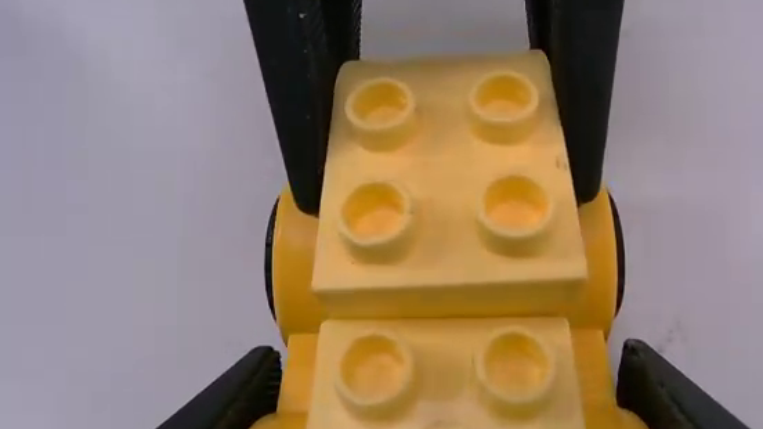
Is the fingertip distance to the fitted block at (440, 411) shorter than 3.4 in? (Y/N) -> Y
